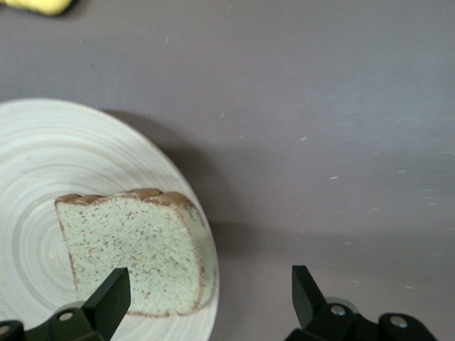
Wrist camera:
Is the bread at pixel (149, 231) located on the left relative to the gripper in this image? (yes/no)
Yes
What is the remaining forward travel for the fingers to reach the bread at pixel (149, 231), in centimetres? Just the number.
5.8
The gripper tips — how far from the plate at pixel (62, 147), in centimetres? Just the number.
18.0
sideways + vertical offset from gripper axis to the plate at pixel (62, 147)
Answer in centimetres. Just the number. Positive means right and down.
(-13.8, -7.2)
